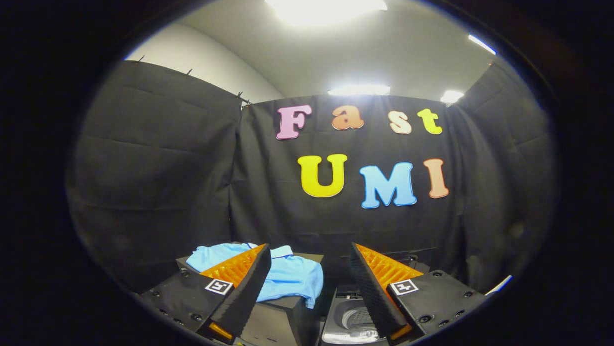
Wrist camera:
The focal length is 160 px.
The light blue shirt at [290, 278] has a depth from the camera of 11.0 inches.
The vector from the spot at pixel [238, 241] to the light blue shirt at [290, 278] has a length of 32.3 inches.
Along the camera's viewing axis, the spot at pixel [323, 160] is 42.4 inches out.
